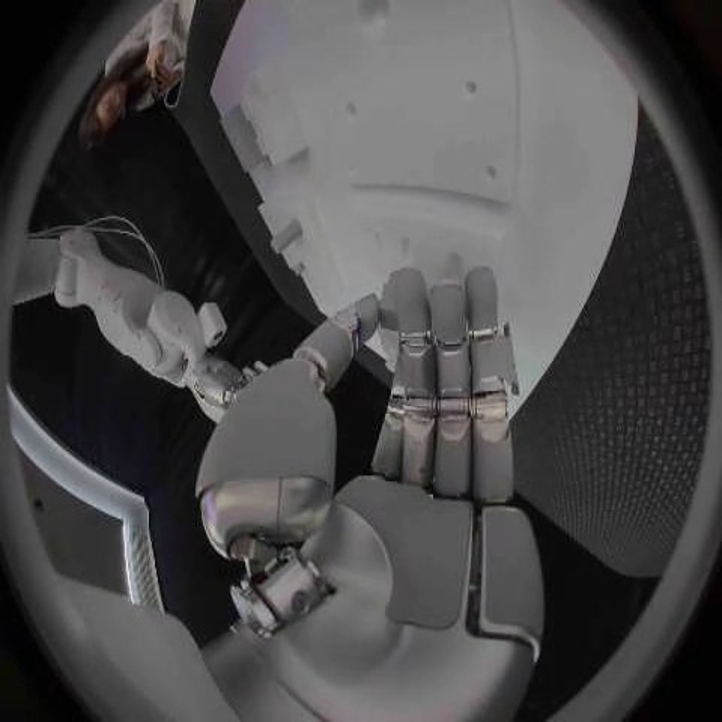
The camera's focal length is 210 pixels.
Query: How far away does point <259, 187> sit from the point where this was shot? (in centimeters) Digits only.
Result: 23.5
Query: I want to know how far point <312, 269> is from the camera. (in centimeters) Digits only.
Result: 27.6
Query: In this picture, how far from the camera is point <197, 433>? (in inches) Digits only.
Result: 44.0
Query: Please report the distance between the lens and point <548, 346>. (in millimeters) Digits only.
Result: 100
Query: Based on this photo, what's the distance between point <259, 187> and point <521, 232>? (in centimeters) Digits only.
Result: 32.1
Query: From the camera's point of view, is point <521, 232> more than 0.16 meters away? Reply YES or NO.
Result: NO
